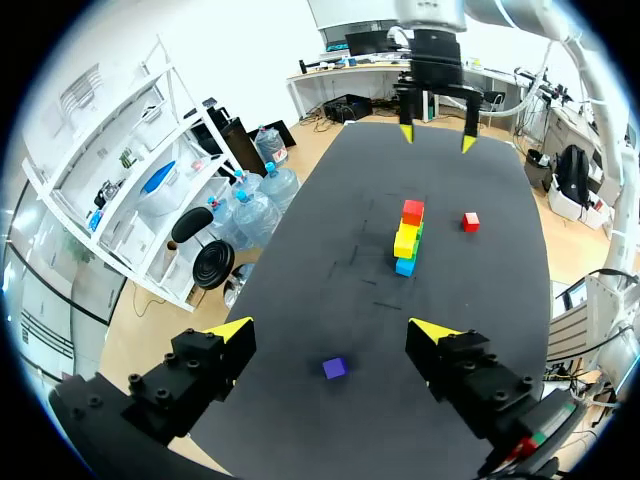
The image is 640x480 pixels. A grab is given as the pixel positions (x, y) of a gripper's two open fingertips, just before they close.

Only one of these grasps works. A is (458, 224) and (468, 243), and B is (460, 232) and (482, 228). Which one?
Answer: B

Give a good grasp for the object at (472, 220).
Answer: [[456, 229], [482, 223]]

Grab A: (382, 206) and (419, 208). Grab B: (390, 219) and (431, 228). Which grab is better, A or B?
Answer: B

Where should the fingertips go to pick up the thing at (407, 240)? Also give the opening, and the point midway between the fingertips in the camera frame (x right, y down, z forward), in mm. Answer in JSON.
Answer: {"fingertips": [[402, 208], [421, 249]], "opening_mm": 89, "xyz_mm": [135, -28, 328]}

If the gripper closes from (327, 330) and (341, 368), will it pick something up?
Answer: No

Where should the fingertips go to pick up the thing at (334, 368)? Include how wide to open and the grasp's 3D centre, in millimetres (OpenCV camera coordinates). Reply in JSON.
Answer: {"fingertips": [[322, 372], [352, 363]], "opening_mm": 54, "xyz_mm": [13, 206, 308]}

